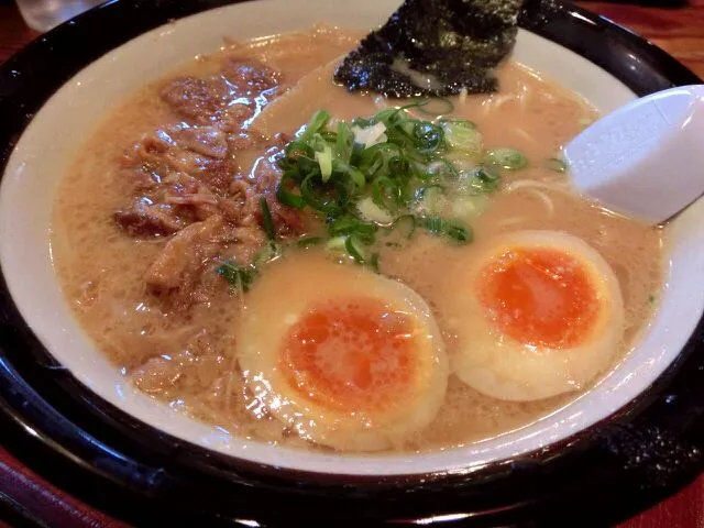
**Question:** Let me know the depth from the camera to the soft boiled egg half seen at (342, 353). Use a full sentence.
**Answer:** The soft boiled egg half seen at (342, 353) appears at a camera distance of 0.213 metres.

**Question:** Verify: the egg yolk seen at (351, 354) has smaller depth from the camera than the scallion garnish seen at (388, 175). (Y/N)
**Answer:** Y

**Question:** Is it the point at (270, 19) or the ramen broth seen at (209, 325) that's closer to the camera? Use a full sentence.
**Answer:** From the camera's viewpoint, the closer of the point at (270, 19) and the ramen broth seen at (209, 325) is the ramen broth seen at (209, 325).

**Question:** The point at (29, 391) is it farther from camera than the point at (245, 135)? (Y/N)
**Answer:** N

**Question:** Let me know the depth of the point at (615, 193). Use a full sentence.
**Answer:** From where the picture was taken, the point at (615, 193) is about 0.260 metres away.

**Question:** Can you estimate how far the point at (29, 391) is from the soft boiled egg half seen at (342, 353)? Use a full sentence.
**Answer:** The segment joining the soft boiled egg half seen at (342, 353) and the point at (29, 391) has a length of 0.070 metres.

